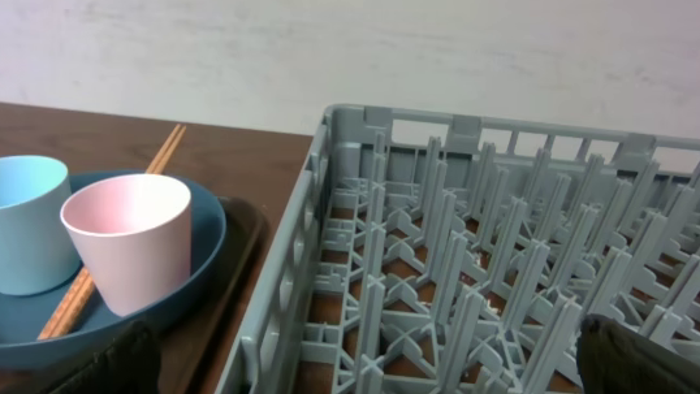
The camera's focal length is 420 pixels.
Input: Range to the surface at column 31, row 50? Measure in m. Answer in JSON.
Output: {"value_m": 0.59}
Input: Need depth of the surface at column 383, row 27 from the camera. Measure in m. Answer in JSON.
Output: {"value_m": 0.52}
Input: Give me the range from the camera to the surface at column 145, row 155. Measure in m. Answer in JSON.
Output: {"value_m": 0.53}
Input: Who's closer to the camera, the surface at column 323, row 195 or the surface at column 134, row 47? Answer in JSON.
Output: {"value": "surface at column 323, row 195"}
Input: Is the surface at column 682, row 353 out past 0.54m from the camera? Answer in JSON.
Output: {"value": false}
Input: Give me the depth of the surface at column 156, row 170. Measure in m. Answer in JSON.
Output: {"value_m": 0.38}
